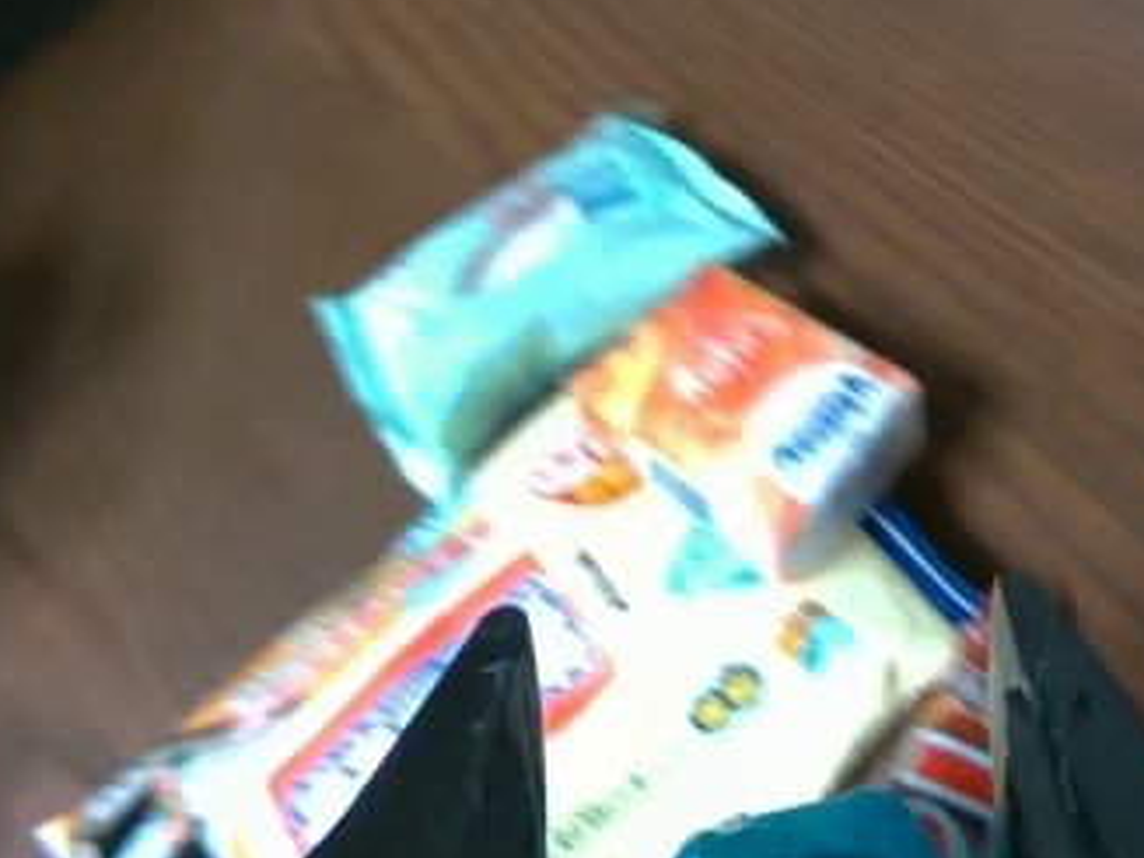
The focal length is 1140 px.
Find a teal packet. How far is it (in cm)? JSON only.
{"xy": [512, 292], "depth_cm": 31.4}
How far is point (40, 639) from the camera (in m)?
0.338
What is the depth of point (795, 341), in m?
0.275
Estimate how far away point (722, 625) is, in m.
0.261
